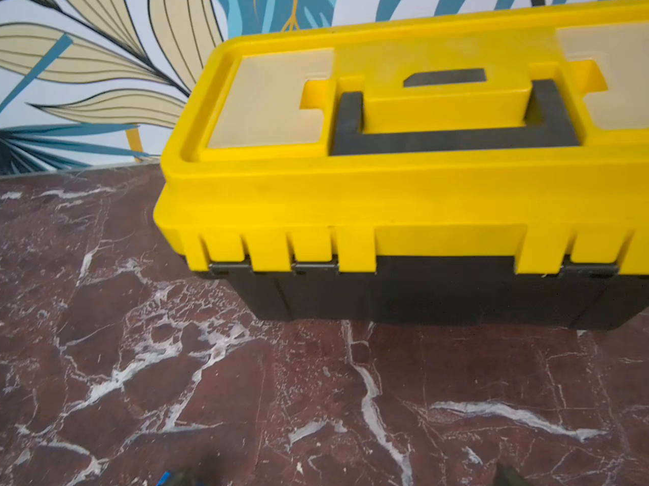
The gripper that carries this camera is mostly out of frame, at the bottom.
Query: In the wrist-mounted camera's picture, how far above or below the tool's aim does the toolbox located at (469, 200) appear?
Options: up: 4.7 centimeters | down: 4.7 centimeters
Result: up: 4.7 centimeters
Query: Lateral shift needed to align the end effector with the toolbox located at (469, 200)?
Options: left: 6.5 centimeters | right: 6.5 centimeters
Result: right: 6.5 centimeters
Query: how far ahead of the gripper tips is the toolbox located at (469, 200) along its axis
Options: 11.5 centimeters | 18.8 centimeters
Result: 11.5 centimeters
